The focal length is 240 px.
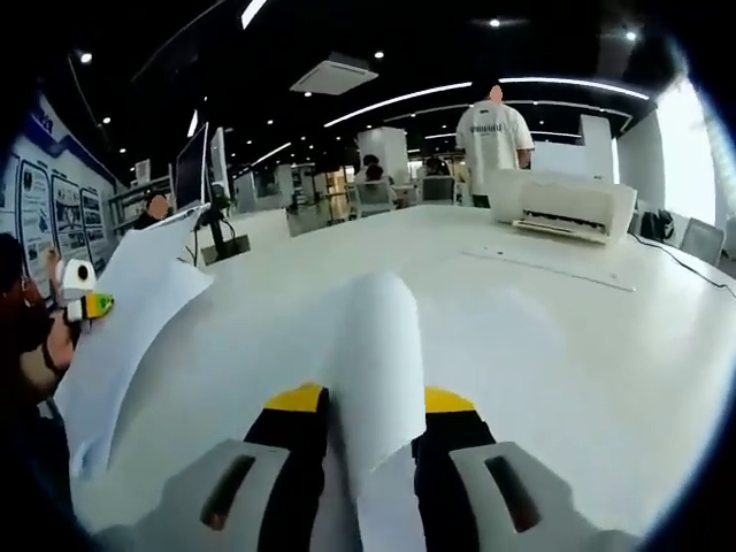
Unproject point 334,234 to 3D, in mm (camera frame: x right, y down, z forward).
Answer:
(-87, -115, 603)

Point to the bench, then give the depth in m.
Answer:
(575, 322), 0.160 m

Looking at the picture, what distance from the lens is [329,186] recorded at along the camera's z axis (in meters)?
5.098

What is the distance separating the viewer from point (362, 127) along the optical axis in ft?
16.716

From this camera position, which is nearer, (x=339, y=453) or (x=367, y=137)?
(x=339, y=453)

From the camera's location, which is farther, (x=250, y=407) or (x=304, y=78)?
(x=304, y=78)

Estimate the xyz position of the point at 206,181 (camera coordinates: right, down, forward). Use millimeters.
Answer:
(-446, -271, 519)

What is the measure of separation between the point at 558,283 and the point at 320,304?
0.946 ft

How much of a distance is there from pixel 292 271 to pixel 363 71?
3.292m

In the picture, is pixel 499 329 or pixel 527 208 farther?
pixel 527 208

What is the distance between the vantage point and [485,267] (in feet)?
0.994

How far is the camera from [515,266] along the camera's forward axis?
11.67 inches

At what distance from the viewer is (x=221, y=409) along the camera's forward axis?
0.399 ft

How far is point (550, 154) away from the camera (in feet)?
1.903

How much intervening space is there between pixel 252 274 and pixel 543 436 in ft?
1.387

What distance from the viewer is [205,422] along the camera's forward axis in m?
0.109

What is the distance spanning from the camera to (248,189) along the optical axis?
10.896 feet

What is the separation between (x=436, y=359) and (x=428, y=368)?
0.011 meters
